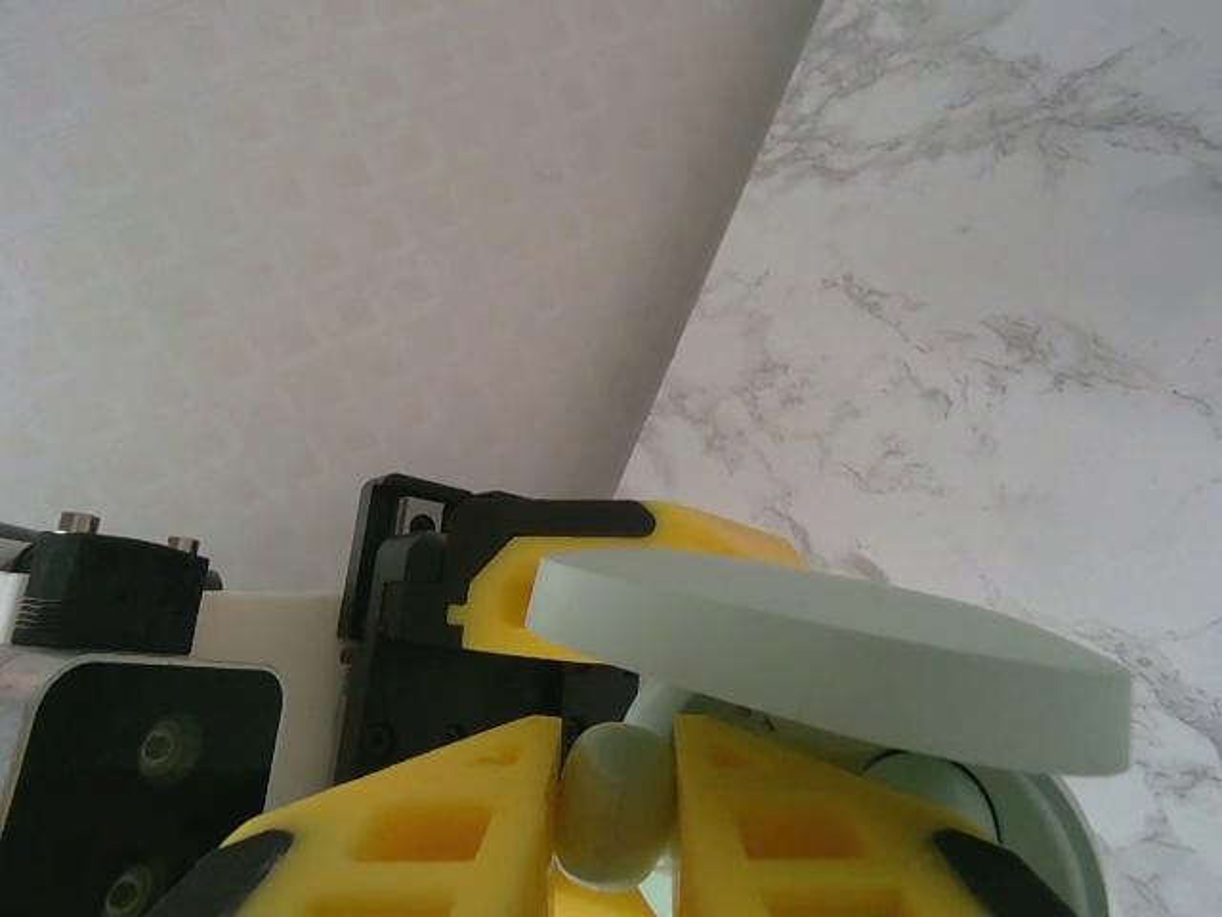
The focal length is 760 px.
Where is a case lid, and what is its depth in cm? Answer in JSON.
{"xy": [888, 667], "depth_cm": 5.5}
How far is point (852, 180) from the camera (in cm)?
56.1
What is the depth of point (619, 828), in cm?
8.3
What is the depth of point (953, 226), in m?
0.478
